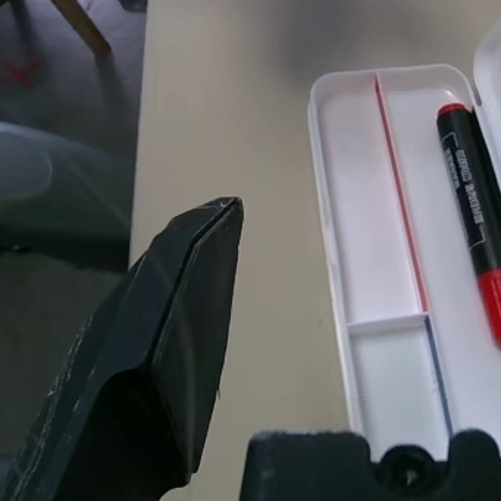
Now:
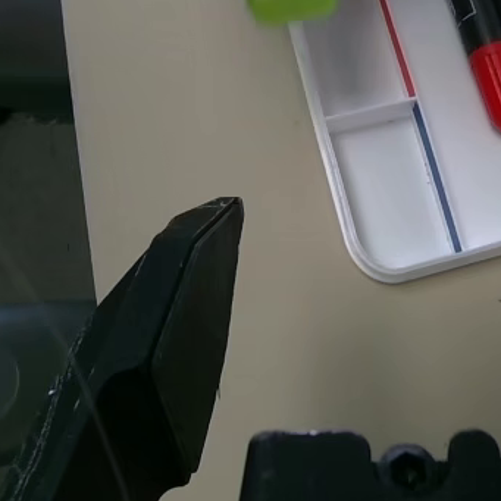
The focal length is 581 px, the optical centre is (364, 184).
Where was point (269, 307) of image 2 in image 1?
hidden
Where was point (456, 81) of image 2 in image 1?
[464, 298]
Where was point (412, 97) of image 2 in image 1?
[424, 312]
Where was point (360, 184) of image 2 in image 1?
[372, 386]
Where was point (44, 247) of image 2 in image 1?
[42, 380]
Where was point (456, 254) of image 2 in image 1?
hidden
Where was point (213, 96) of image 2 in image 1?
[251, 289]
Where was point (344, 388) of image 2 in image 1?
out of view
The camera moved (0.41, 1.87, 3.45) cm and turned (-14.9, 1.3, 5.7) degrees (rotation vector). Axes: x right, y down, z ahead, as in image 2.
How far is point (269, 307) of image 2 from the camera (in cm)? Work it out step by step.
In image 1: hidden, so can't triangulate
Depth ≈ 20.4 cm
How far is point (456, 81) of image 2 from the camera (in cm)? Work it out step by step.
In image 1: (464, 298)
Lens distortion: small
Corrected for the turn = (464, 298) rotated by (14.9, -1.3, -5.7) degrees = (452, 136)
Parallax in y = 136 - 81 = 55 px
Pixels from centre = 136 - 184 = -48 px
Depth = (focal length * move down - pixels from centre * move ahead) / parallax = (581 * 1.87 - (-48) * 3.45) / 55 = (1086.47 - (-165.6)) / 55 = 1252.07 / 55 = 22.8 cm
